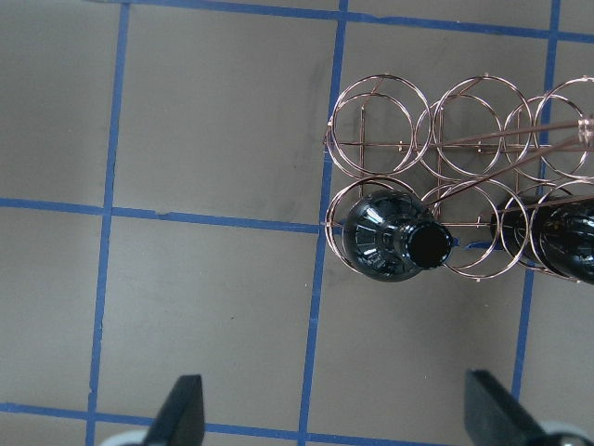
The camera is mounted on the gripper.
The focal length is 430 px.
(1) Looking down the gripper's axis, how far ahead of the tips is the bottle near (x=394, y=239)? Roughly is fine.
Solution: 0.11 meters
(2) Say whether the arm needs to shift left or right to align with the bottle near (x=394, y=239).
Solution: Right
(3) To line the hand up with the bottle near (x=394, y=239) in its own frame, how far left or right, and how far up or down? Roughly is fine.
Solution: Right 0.05 meters and up 0.04 meters
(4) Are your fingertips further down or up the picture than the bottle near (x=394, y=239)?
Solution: Down
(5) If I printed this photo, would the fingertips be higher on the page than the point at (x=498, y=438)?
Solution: Yes
